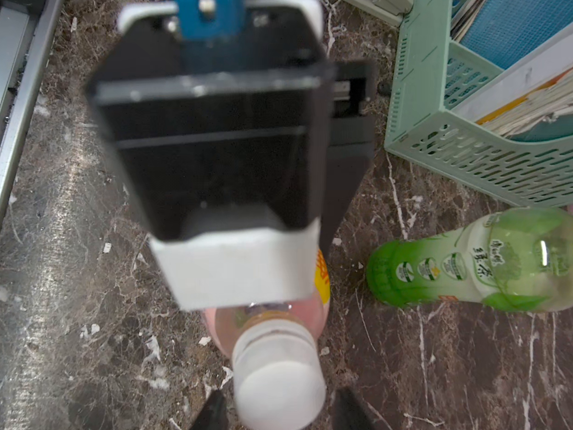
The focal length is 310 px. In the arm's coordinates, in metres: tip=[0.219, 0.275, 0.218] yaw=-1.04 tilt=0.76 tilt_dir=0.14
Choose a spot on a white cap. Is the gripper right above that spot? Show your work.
White cap: pixel (278, 373)
Spot straight below the gripper: (281, 407)
Error right in the picture ≈ -0.003 m
Error up in the picture ≈ 0.010 m
Picture right, in the arm's axes = (cos(yaw), sin(yaw)) = (cos(-1.04), sin(-1.04)) = (0.506, -0.862)
Picture up, in the arm's axes = (-sin(yaw), cos(yaw)) = (0.862, 0.506)
Move = error right × picture right + error up × picture up = -0.003 × (0.506, -0.862) + 0.010 × (0.862, 0.506) = (0.007, 0.008) m
Target = tip + move = (0.219, 0.275) + (0.007, 0.008) = (0.226, 0.283) m
Distance to move = √(0.007² + 0.008²) = 0.011 m
Lined up (within 0.02 m)? 0.011 < 0.02, so yes
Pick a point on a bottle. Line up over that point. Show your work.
Bottle: pixel (529, 260)
Spot straight below the gripper: (281, 407)
Error right in the picture ≈ 0.172 m
Error up in the picture ≈ 0.056 m
Picture right, in the arm's axes = (cos(yaw), sin(yaw)) = (cos(-1.04), sin(-1.04)) = (0.506, -0.862)
Picture up, in the arm's axes = (-sin(yaw), cos(yaw)) = (0.862, 0.506)
Move = error right × picture right + error up × picture up = 0.172 × (0.506, -0.862) + 0.056 × (0.862, 0.506) = (0.135, -0.120) m
Target = tip + move = (0.219, 0.275) + (0.135, -0.120) = (0.354, 0.155) m
Distance to move = √(0.135² + (-0.120)²) = 0.181 m
Already lined up (within 0.02 m)? 0.181 ≥ 0.02, so no
